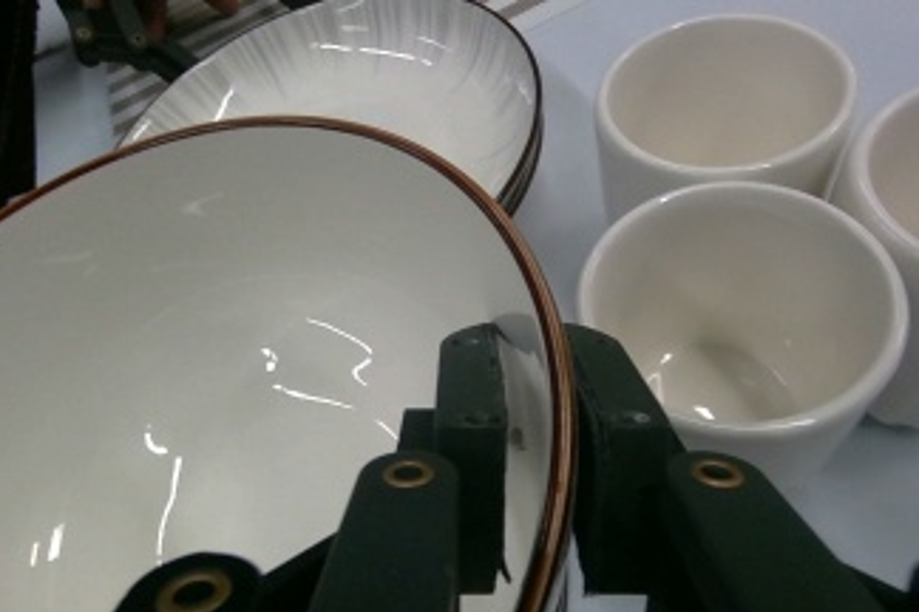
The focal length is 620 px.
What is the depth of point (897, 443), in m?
0.166
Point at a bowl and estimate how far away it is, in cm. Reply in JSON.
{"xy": [412, 66], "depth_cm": 27.1}
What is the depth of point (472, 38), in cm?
25.0
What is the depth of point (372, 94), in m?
0.274
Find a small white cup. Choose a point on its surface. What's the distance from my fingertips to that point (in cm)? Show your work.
Where the fingertips would meet: at (523, 375), depth ≈ 11.2 cm
Small white cup: at (730, 92), depth ≈ 18.2 cm
Forward = object depth - fingertip depth = 18.2 - 11.2 = 7.0 cm
Right of the fingertips ≈ 6.7 cm
Down from the fingertips ≈ -8.0 cm
Straight-line distance = √(forward² + right² + down²) = √(7.0² + 6.7² + (-8.0)²) = 12.6 cm
